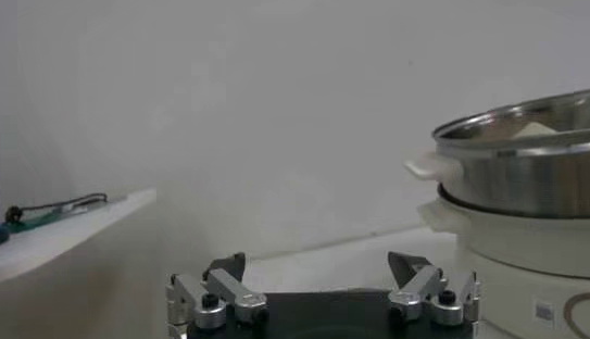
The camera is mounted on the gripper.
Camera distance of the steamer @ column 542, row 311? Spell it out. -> Three hundred twenty-nine millimetres.
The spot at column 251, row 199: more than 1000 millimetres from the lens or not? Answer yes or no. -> No.
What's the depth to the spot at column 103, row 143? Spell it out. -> Seven hundred forty-one millimetres.
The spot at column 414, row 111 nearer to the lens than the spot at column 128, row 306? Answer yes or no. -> Yes.
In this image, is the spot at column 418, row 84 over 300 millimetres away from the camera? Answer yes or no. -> Yes.
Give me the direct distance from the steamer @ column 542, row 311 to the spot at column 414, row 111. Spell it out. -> Four hundred forty-three millimetres.
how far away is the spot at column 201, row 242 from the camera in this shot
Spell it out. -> Seven hundred sixty-seven millimetres.
